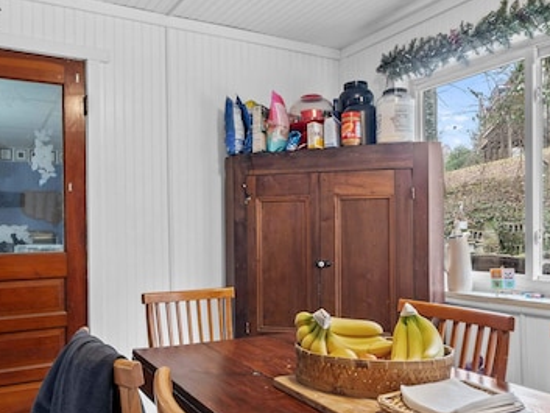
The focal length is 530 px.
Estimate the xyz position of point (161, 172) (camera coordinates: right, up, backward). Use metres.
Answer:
(-0.68, 0.20, -3.16)

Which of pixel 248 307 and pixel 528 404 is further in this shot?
pixel 248 307

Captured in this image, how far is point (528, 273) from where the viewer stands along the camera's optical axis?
9.13 feet

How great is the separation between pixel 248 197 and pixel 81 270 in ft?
3.39

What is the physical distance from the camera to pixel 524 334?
2489 mm

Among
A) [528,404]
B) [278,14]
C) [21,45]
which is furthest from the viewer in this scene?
[278,14]

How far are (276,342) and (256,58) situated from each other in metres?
2.15

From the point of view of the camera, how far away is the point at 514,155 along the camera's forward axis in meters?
2.92

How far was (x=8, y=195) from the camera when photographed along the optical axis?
8.83 feet

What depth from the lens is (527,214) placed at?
2.80 metres

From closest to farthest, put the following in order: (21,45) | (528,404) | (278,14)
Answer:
(528,404), (21,45), (278,14)

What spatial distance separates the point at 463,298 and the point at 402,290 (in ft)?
1.04

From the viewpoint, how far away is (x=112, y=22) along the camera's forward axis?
10.1 feet

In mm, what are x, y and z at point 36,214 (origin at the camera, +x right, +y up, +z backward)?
(-1273, -44, -2751)

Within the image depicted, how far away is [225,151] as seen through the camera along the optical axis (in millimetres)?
3403

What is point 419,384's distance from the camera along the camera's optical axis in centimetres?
132

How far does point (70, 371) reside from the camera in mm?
1115

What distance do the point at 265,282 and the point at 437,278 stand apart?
94 centimetres

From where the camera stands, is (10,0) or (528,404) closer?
(528,404)

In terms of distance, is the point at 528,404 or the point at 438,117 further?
the point at 438,117

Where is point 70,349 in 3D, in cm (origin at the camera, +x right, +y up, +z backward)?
(-48, -34, -119)

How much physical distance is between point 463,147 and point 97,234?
216 cm

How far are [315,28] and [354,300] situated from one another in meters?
1.76
